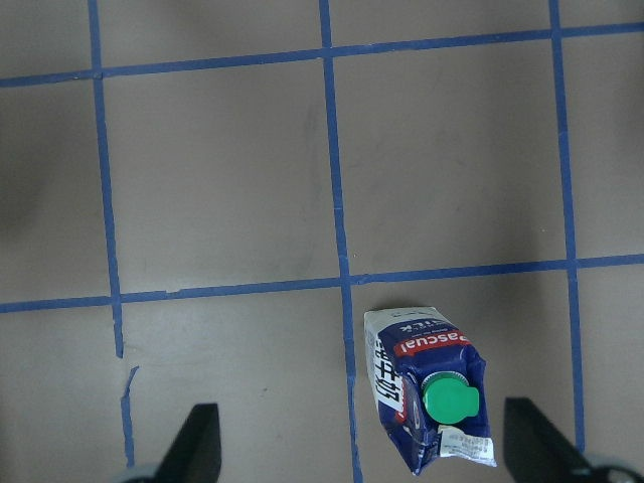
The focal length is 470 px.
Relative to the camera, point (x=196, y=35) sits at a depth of forty-eight centimetres.
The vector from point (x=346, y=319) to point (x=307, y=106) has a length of twenty-three centimetres.
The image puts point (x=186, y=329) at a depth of fifty centimetres.
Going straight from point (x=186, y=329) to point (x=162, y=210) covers thirteen centimetres.
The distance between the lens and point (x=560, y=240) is forty-nine centimetres.
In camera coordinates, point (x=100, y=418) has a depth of fifty centimetres.
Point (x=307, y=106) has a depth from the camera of forty-nine centimetres.
